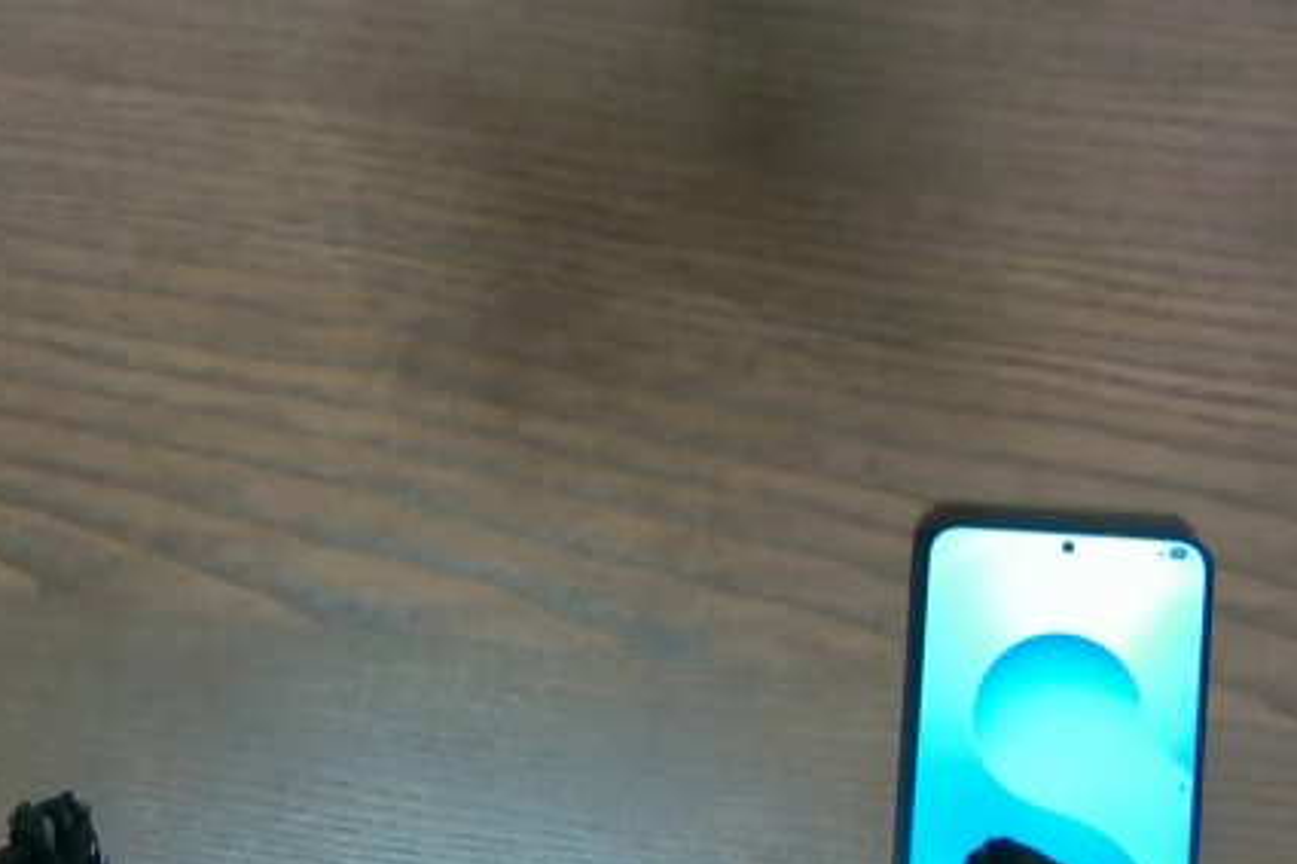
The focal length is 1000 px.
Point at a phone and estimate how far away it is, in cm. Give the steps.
Position in the image: (1057, 636)
Endpoints: (897, 798), (1198, 818)
Size in pixels = √((1198 − 897)² + (818 − 798)²) = 302 px
Real size ≈ 7.7 cm
Depth = focal length × real size ÷ size in pixels = 1000 × 7.7 ÷ 302 = 25.5 cm
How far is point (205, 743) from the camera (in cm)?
27.0
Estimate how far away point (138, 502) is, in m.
0.271
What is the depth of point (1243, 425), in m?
0.266
